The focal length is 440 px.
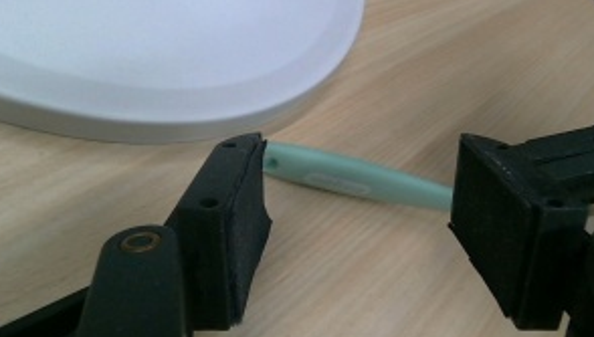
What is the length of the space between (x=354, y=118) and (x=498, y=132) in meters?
0.096

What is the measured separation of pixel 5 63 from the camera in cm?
11.7

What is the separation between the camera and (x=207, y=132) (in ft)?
0.463

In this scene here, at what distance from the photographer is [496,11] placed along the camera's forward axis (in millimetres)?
283

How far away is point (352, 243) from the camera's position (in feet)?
0.513

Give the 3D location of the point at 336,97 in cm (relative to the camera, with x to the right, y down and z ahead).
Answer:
(1.7, -2.9, 18.1)

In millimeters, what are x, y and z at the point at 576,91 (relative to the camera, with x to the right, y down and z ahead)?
(199, -55, 295)

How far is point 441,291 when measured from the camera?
0.545 feet

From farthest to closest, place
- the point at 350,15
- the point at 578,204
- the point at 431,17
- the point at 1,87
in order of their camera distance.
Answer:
the point at 431,17, the point at 350,15, the point at 1,87, the point at 578,204

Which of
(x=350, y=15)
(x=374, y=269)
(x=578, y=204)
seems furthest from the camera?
(x=350, y=15)

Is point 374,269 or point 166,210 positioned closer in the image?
point 166,210

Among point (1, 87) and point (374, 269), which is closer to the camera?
point (1, 87)

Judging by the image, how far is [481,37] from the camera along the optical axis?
0.260 metres

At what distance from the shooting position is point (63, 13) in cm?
13.0

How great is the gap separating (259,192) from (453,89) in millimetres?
158

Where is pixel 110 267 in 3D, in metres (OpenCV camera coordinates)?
(-0.028, 0.015, 0.068)

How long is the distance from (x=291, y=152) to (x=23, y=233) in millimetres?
78

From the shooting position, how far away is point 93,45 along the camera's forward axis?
13.0 centimetres

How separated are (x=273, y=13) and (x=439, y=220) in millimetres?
108

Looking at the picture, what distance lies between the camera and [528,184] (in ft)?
0.259

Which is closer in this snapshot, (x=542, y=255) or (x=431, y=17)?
(x=542, y=255)

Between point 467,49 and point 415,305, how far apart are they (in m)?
0.158

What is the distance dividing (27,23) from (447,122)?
171 mm
